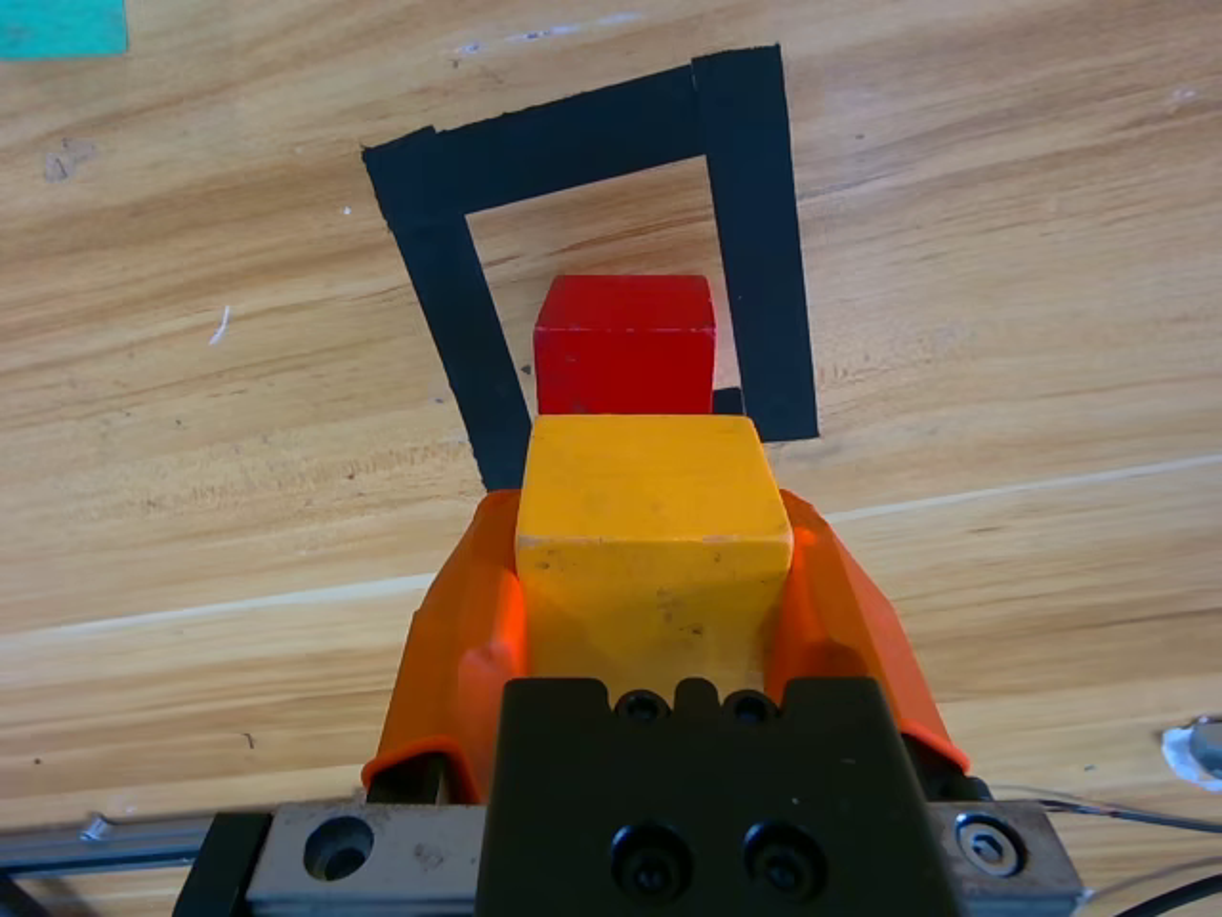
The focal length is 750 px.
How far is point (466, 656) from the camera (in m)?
0.10
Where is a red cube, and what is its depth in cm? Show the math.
Location: (625, 344)
Edge pixels: (533, 344), (715, 344)
Apparent span = 715 - 533 = 182 px
Actual span ≈ 3.9 cm
Distance from the camera = focal length × actual span / apparent span = 750 × 3.9 / 182 = 16.1 cm
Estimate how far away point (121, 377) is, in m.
0.22
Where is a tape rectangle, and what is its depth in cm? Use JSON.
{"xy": [743, 213], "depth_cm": 18.6}
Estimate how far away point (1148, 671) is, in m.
0.26
